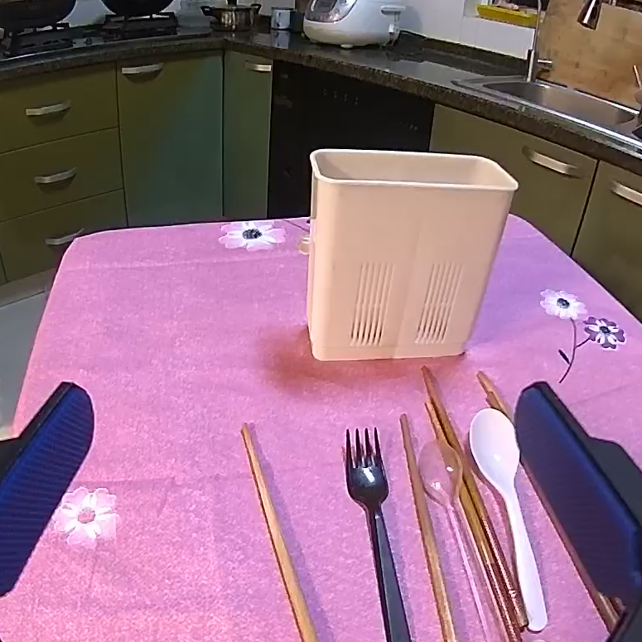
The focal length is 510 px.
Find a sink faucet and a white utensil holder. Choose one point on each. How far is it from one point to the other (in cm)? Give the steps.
Sink faucet: at (591, 11), depth ≈ 96.2 cm
White utensil holder: at (407, 228), depth ≈ 34.2 cm
Gap across the image ≈ 80.7 cm
Depth gap = 96.2 - 34.2 = 62.0 cm
Straight-line distance = √(gap across the image² + depth gap²) = √(80.7² + 62.0²) = 101.8 cm
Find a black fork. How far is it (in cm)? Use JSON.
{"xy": [365, 475], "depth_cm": 29.9}
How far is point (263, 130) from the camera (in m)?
1.641
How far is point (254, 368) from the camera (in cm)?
39.4
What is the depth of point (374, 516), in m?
0.277
